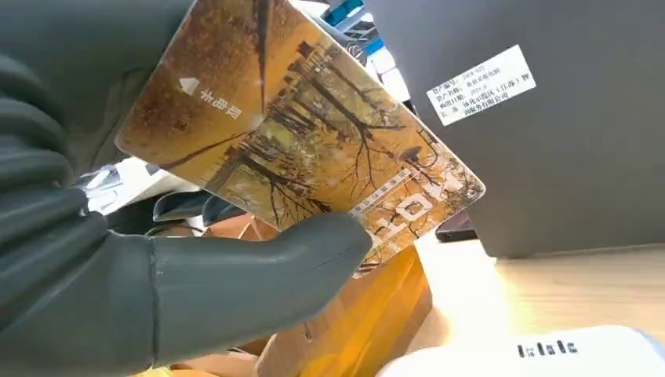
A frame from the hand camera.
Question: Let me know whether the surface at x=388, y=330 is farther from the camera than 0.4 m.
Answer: no

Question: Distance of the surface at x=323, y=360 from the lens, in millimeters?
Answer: 195

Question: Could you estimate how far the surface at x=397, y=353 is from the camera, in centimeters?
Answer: 25.5

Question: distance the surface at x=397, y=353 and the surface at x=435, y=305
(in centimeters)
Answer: 6.9

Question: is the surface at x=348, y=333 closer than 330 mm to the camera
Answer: yes

